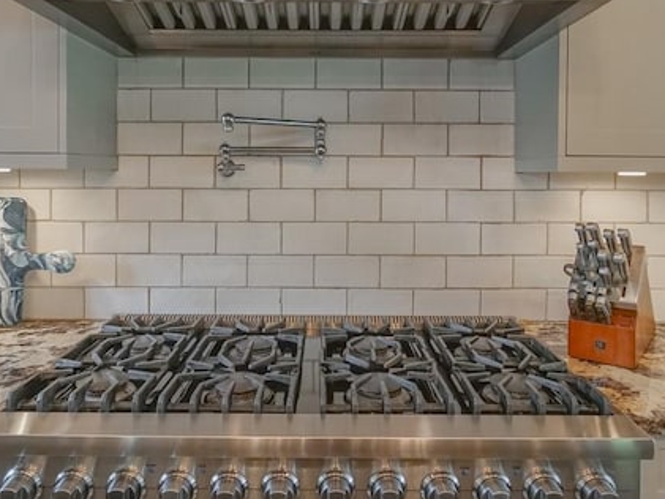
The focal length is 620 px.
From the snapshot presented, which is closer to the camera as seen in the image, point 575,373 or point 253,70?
point 575,373

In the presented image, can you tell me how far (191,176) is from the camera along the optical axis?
1.80m

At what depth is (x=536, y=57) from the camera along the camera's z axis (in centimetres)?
164

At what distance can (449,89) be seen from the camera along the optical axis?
1.79 m

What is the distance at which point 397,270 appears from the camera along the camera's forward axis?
1.84 m

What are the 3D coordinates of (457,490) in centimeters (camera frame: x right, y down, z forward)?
(21, 41, 107)

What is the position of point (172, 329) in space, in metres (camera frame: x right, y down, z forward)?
(-0.43, 0.21, 1.64)

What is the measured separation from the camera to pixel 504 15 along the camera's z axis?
1.51 meters

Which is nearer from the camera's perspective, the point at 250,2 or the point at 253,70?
the point at 250,2

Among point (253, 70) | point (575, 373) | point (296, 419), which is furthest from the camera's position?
point (253, 70)

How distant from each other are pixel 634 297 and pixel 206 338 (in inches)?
40.2

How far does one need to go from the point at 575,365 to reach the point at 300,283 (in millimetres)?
772

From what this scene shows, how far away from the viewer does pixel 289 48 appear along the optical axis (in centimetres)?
171

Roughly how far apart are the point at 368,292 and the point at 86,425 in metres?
0.94

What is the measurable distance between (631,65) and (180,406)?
1285 millimetres

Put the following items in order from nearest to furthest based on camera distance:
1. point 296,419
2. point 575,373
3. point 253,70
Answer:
point 296,419 → point 575,373 → point 253,70

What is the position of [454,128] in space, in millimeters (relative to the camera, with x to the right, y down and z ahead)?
(354, -354, 1807)

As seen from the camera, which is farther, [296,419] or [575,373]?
[575,373]

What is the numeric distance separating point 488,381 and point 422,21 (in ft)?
2.90

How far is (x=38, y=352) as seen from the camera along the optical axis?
58.8 inches

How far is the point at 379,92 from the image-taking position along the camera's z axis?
1.79 m

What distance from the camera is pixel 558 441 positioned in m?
1.08

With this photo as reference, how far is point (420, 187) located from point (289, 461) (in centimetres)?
98
